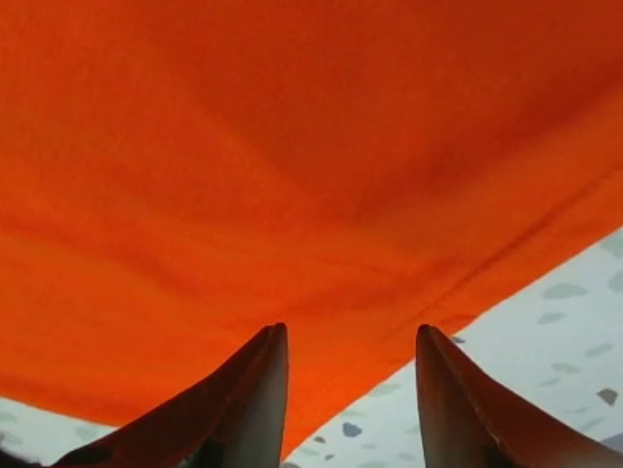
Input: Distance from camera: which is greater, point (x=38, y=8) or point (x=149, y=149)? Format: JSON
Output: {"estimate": "point (x=149, y=149)"}
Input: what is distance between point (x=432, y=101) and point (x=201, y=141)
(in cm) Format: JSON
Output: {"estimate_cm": 5.9}
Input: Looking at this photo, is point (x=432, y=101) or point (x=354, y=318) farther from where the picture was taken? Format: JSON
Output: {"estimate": "point (x=354, y=318)"}
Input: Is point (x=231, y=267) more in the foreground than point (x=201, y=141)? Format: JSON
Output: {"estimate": false}
